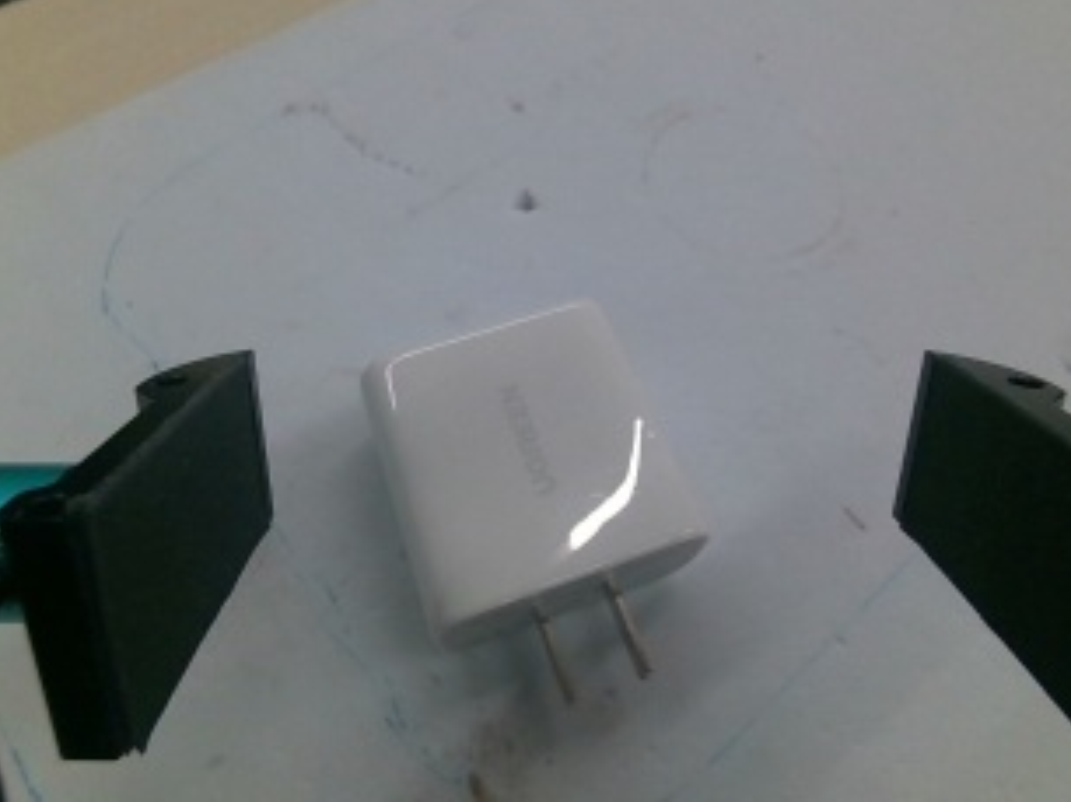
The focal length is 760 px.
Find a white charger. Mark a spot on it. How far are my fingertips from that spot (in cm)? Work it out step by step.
Where the fingertips would meet: pixel (583, 425), depth ≈ 11.2 cm
White charger: pixel (547, 509), depth ≈ 12.0 cm
Forward = object depth - fingertip depth = 12.0 - 11.2 = 0.8 cm
Right of the fingertips ≈ -0.5 cm
Down from the fingertips ≈ 1.4 cm
Distance = sqrt(forward^2 + right^2 + down^2) = sqrt(0.8^2 + (-0.5)^2 + 1.4^2) = 1.7 cm
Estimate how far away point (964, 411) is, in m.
0.090
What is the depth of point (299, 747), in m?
0.120
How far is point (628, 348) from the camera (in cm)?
15.9
